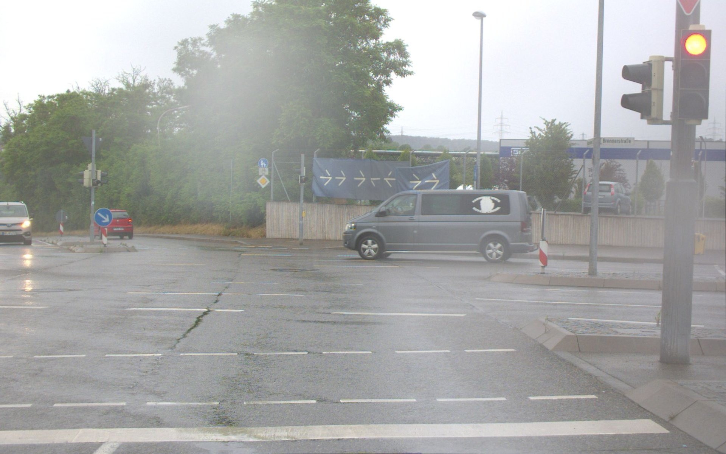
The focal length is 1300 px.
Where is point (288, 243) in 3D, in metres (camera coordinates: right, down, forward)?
(-2.64, 0.78, 47.36)

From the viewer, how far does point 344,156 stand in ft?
184

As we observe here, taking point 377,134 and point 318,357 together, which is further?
point 377,134

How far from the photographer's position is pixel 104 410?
30.8 ft

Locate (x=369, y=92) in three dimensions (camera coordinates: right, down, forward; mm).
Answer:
(349, -5307, 53417)

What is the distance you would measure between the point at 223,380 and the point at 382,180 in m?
38.1

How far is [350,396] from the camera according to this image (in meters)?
10.1

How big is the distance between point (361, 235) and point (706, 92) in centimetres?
4116

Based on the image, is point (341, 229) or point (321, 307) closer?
point (321, 307)

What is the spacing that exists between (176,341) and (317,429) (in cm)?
563

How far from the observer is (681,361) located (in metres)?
8.53

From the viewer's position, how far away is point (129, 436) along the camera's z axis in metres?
8.33

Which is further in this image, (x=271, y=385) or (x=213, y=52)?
(x=213, y=52)

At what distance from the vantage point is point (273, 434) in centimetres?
844

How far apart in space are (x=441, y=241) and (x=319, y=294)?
1385 centimetres

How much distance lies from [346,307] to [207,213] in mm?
52924

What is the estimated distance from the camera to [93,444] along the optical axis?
26.3 feet

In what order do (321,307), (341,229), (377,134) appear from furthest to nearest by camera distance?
(377,134) > (341,229) > (321,307)

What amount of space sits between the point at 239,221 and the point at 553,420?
54.2 metres

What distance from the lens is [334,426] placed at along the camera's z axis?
868cm

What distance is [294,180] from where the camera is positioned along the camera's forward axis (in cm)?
5537

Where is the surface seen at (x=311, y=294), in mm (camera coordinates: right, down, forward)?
(-813, 1177, 21352)

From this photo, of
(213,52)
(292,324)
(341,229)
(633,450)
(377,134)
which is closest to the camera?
(633,450)
